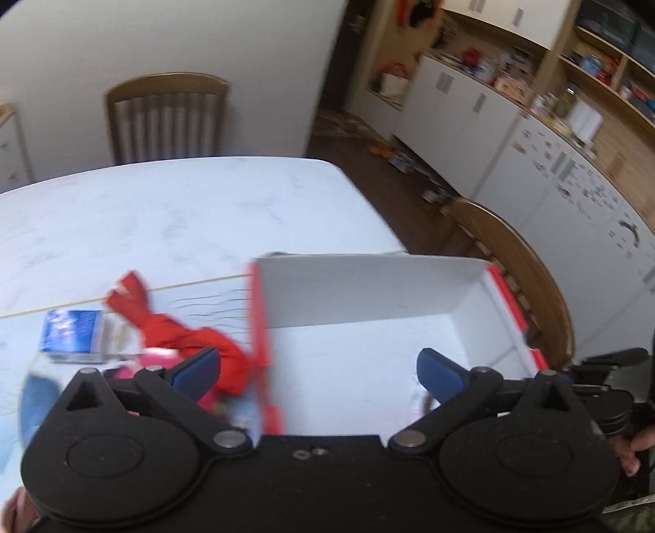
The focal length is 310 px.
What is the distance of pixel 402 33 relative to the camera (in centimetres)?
210.9

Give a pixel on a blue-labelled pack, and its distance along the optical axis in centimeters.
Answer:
[74, 336], 22.5 centimeters

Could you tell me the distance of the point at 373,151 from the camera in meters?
2.36

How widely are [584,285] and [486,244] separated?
122.1 cm

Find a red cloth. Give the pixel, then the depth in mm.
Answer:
(171, 328), 253 mm

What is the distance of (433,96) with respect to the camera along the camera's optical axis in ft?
6.20

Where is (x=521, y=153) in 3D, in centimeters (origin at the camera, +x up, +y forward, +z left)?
(74.6, 142.4, -116.6)

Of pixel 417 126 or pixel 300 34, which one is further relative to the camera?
pixel 417 126

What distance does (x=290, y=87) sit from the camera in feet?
3.46

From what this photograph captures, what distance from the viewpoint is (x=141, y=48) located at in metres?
0.67

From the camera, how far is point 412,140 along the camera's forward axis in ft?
7.25

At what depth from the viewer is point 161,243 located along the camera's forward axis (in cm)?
36.2

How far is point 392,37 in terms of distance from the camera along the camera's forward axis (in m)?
2.13

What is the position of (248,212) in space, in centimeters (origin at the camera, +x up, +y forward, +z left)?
(9.9, 43.9, 11.2)

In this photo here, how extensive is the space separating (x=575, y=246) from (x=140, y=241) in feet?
6.04

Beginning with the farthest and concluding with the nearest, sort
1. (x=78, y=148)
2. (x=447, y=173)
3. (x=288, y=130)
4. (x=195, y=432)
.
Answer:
(x=447, y=173), (x=288, y=130), (x=78, y=148), (x=195, y=432)

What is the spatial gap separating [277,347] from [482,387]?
25.8 cm

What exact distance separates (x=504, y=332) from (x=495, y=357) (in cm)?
3.3

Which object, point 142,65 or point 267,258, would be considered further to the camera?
point 142,65
